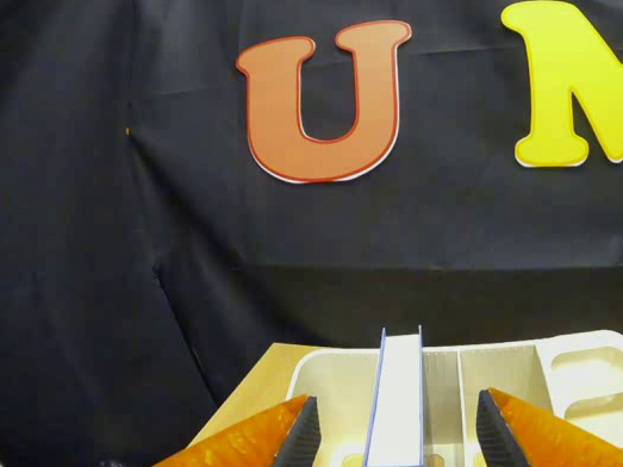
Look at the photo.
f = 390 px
Prompt: Which one is farther, camera-wise: the book seen at (399, 442) or point (278, 67)?
Response: The farther one is point (278, 67).

Prompt: Is point (525, 279) farther from the camera than the cream bookshelf seen at (590, 365), or is it the other way around?
Response: Point (525, 279), by depth.

Prompt: quick check: point (129, 312) or point (578, 217) closer to cam?
Response: It's point (578, 217).

Prompt: How far is it from point (172, 10) over to the cream bookshelf seen at (590, 365)?
Response: Just about 944 mm.

Prompt: Estimate the distance between the camera and point (172, 10).
Response: Estimated at 619 mm.

